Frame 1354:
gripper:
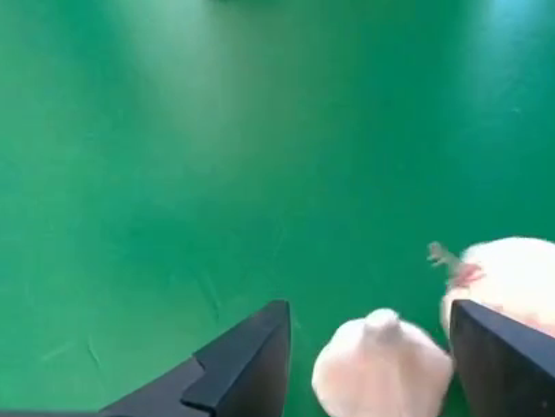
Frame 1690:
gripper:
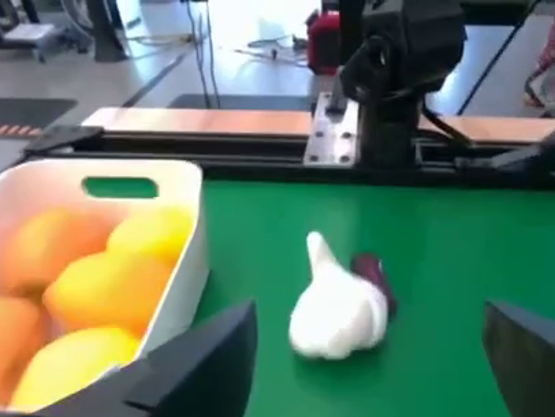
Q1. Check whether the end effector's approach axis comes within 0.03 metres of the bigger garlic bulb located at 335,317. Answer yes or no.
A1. No.

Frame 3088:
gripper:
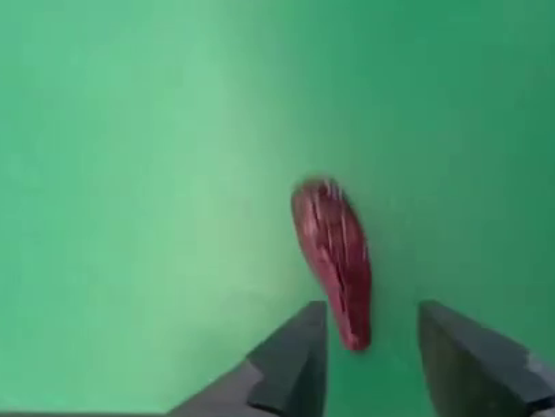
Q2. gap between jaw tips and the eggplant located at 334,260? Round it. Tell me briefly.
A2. 0.04 metres in a straight line.

